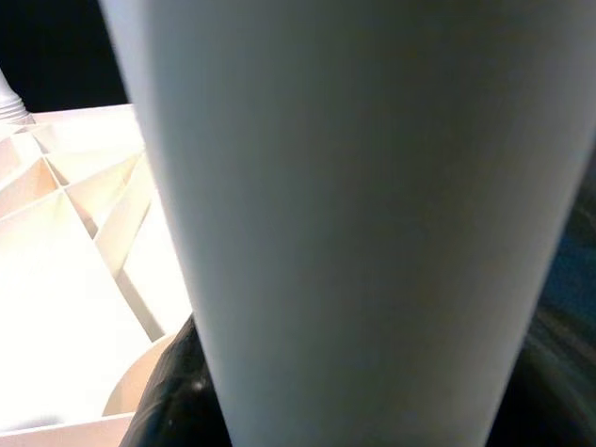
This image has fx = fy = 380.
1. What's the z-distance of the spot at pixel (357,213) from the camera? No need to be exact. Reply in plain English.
The spot at pixel (357,213) is at a depth of 5 cm.
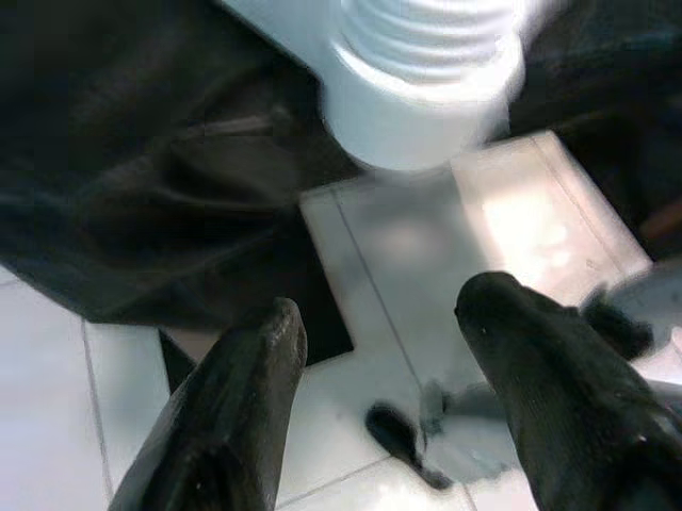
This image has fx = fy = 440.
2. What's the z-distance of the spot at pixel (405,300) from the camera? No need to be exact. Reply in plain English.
The spot at pixel (405,300) is at a depth of 86 cm.
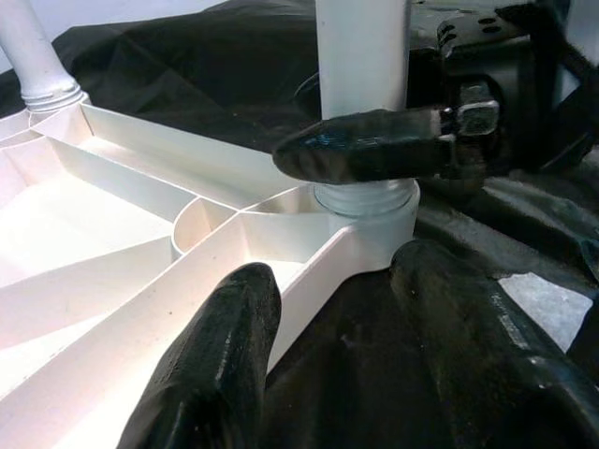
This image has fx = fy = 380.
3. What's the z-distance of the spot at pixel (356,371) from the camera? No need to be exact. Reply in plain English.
The spot at pixel (356,371) is at a depth of 15 cm.
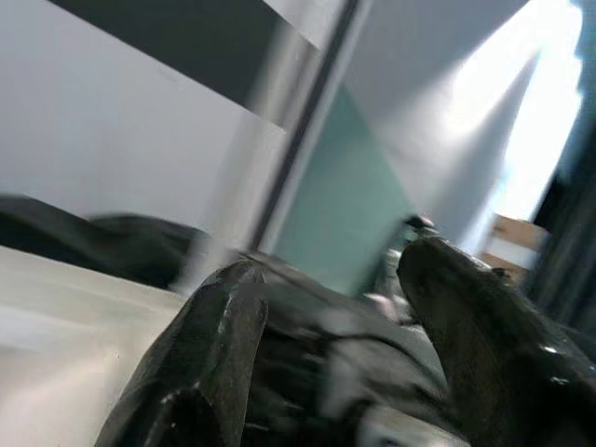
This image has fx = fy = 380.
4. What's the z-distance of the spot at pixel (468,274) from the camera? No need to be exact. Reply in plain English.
The spot at pixel (468,274) is at a depth of 8 cm.
